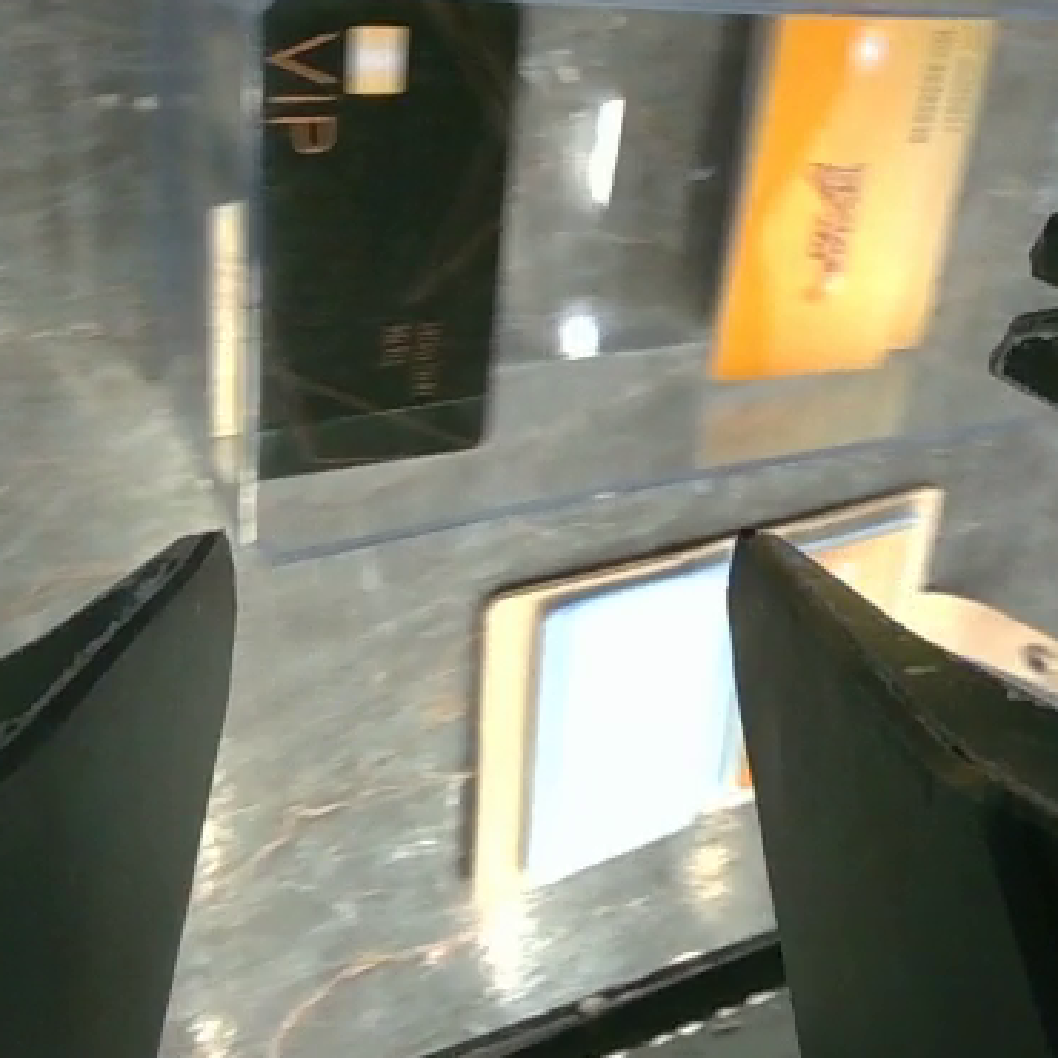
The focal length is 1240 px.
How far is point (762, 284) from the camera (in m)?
0.275
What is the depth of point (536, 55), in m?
0.261
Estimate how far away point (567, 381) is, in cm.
30.1
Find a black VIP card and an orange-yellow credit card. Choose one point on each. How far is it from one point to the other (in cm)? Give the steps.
Black VIP card: pixel (390, 72), depth ≈ 20.5 cm
Orange-yellow credit card: pixel (859, 130), depth ≈ 27.0 cm
Offset in the image plane ≈ 9.7 cm
Depth offset = 27.0 - 20.5 = 6.5 cm
Total distance = √(offset in the image plane² + depth offset²) = √(9.7² + 6.5²) = 11.7 cm
